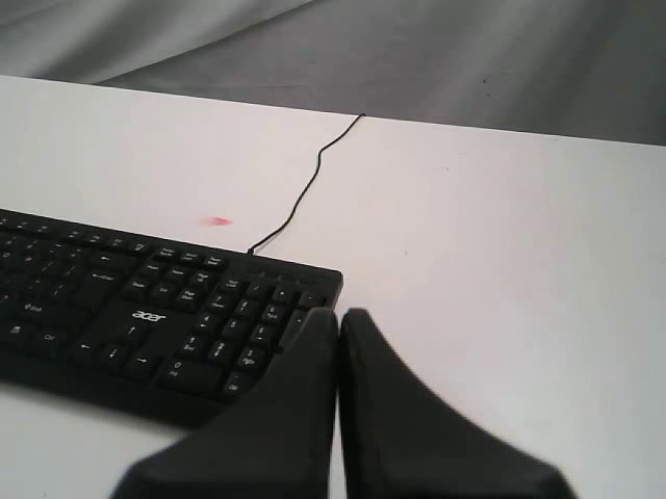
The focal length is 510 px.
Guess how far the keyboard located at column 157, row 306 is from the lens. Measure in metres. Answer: 0.343 metres.
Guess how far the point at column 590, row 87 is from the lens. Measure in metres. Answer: 1.138 metres.
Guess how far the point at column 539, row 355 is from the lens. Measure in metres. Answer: 0.350 metres.
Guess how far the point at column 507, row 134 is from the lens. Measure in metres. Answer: 0.653 metres.
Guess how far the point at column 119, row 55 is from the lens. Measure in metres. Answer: 1.305 metres.
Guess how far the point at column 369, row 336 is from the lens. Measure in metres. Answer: 0.100 metres.
